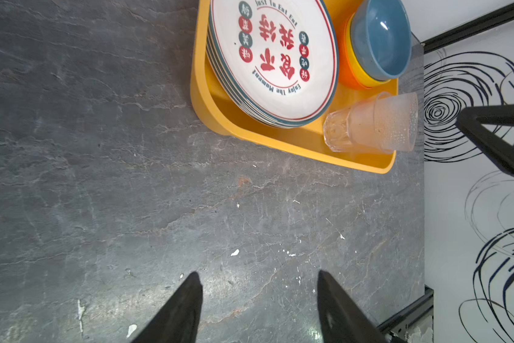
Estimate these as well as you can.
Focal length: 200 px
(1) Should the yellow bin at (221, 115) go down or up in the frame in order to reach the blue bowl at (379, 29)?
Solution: up
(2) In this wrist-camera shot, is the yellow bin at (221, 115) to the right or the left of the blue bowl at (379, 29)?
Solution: left
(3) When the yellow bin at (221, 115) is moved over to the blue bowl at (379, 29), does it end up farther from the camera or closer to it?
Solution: farther
